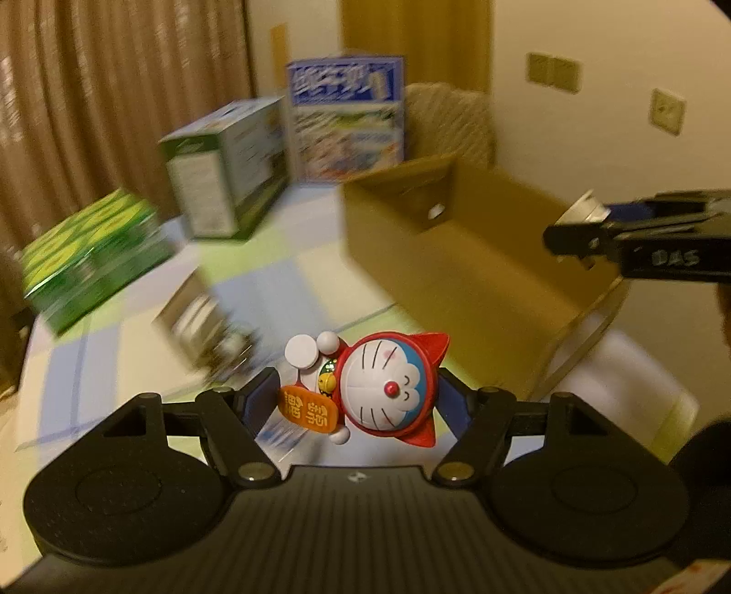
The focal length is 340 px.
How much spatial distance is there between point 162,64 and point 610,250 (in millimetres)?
1529

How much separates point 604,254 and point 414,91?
0.746 meters

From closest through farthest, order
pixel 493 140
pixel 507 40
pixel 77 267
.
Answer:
pixel 77 267 → pixel 507 40 → pixel 493 140

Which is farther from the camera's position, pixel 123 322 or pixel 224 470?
pixel 123 322

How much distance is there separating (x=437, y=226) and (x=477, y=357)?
1.044 feet

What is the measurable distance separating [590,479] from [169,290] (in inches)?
21.31

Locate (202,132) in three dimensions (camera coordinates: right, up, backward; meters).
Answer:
(-0.231, 0.237, -0.435)

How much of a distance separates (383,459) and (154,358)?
0.991ft

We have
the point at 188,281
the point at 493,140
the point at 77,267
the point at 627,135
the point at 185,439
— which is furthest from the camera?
the point at 493,140

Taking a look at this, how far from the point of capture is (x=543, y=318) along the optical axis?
1.292ft

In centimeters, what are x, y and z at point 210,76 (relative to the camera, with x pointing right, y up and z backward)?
(-61.6, 90.4, -113.3)

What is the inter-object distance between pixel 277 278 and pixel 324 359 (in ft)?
1.180

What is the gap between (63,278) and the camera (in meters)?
0.374

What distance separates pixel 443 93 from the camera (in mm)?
750

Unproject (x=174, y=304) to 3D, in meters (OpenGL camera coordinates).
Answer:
(-0.195, -0.015, -0.329)

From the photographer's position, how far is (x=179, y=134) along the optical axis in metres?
0.445

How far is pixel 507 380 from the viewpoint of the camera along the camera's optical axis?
0.893 ft

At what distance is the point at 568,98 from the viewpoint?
2.151ft

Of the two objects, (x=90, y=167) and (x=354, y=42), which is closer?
(x=354, y=42)

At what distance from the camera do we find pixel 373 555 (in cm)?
4.0

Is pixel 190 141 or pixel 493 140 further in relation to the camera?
pixel 493 140

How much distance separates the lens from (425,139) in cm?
78.0

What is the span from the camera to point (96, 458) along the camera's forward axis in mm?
51
